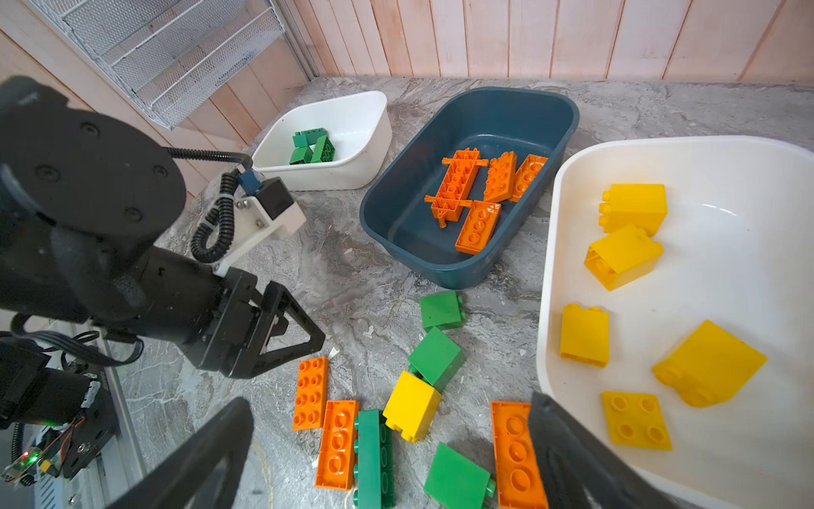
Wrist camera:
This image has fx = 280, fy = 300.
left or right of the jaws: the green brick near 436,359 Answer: right
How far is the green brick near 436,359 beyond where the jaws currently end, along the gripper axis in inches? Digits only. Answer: 4.7
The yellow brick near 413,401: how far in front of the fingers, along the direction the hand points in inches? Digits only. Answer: 3.8
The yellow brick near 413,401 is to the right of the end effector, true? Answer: Yes.
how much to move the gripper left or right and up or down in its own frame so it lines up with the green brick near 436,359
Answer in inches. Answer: right by 1.8, down by 4.1
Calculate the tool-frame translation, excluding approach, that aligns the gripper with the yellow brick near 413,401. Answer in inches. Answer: right by 1.0, down by 4.9
